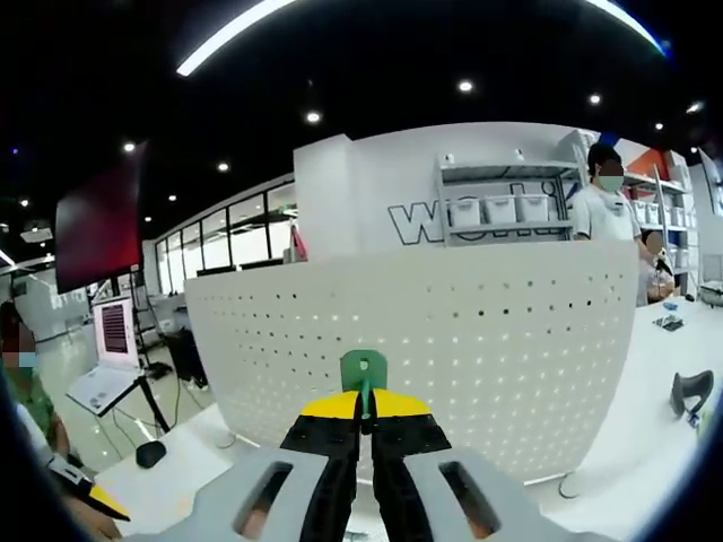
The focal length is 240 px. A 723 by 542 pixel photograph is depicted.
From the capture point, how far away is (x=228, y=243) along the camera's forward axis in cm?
404.8

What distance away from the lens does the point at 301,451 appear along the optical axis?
0.183 feet

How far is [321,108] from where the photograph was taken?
2.40 m

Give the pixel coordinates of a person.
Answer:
[607, 203]

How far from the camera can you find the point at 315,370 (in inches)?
11.25

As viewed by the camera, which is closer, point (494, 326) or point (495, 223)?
point (494, 326)

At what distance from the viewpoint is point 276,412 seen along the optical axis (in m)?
0.33

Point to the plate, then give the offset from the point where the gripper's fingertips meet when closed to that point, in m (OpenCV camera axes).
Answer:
[473, 328], offset (0.095, -0.007, 0.087)

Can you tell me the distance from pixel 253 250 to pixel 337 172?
2.24m

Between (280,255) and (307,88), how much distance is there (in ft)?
8.27

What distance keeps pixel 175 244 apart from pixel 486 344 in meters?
6.60

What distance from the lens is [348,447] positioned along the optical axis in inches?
2.39

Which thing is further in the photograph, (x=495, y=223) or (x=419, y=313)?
(x=495, y=223)

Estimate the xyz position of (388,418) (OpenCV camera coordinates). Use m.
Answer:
(0.008, 0.052, 0.079)

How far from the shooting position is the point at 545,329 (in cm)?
18.9

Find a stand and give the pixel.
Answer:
[153, 403]

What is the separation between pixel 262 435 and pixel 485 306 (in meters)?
0.45

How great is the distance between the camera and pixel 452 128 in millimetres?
2292

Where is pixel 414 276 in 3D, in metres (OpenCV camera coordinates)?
(0.047, -0.003, 0.228)

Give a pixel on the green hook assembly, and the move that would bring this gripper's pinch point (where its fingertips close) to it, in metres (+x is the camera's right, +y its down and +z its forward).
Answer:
(364,368), offset (-0.012, -0.007, -0.004)

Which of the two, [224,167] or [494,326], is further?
[224,167]
